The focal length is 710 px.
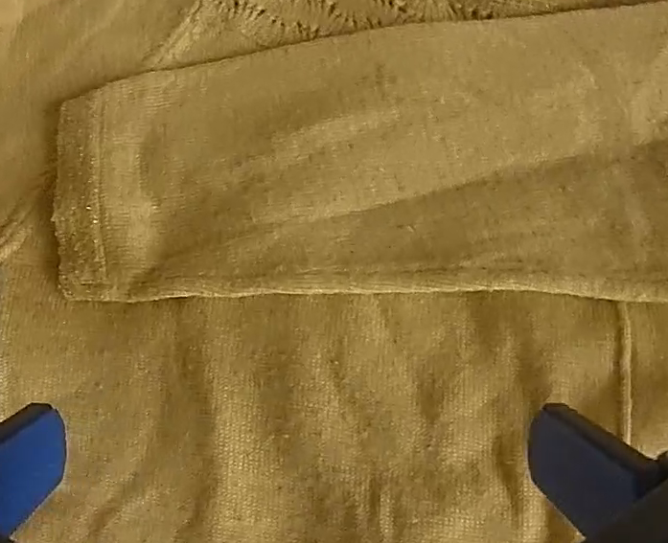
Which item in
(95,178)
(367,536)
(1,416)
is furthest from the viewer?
(95,178)

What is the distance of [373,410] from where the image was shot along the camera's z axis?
0.205m

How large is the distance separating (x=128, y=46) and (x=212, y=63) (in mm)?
38

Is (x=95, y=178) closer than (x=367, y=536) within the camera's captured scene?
No

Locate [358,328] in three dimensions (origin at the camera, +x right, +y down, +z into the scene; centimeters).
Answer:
(0.8, 1.7, 21.5)

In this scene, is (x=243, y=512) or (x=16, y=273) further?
(x=16, y=273)

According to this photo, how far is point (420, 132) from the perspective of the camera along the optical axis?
9.29 inches

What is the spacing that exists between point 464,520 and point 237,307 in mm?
94

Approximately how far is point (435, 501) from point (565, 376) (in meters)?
0.053

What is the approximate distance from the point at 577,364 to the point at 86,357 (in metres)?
0.154

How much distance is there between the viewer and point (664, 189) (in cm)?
22.0

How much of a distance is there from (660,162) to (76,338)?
0.673ft

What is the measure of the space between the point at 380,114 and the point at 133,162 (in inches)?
3.45

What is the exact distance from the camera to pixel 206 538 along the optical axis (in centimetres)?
19.7

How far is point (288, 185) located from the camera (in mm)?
233

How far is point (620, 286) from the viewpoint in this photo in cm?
20.8

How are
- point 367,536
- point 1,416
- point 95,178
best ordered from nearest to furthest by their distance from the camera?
point 367,536, point 1,416, point 95,178

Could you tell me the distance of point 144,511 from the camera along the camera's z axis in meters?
0.201

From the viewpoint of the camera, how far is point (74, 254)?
23.0 cm

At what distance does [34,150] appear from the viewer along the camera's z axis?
25.0 centimetres

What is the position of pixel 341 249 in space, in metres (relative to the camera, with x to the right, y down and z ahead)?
(0.002, -0.007, 0.223)

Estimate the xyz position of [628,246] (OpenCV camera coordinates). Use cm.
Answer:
(9.4, -0.7, 21.4)

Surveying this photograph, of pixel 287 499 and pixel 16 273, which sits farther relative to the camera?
pixel 16 273
